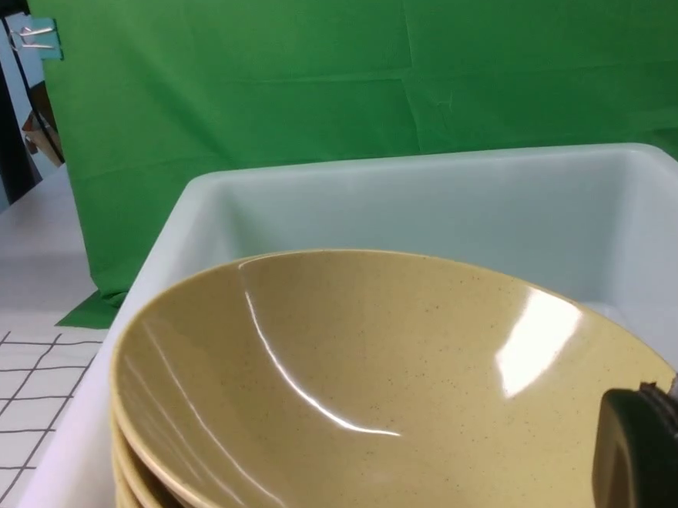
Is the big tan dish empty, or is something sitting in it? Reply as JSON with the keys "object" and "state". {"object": "tan dish", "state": "empty"}
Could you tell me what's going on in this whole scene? Glossy tan, speckled dishes are stacked in a pale plastic bin, with light reflecting off the top one. A green cloth hangs behind the bin, and a white surface with a dark grid shows at the left. A dark gripper part pokes in at the lower right.
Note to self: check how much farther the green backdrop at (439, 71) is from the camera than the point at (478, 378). 23.8 centimeters
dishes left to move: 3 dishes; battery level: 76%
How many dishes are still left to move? There are 3 dishes left to move.
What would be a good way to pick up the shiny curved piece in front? Grip it gently by the rim.
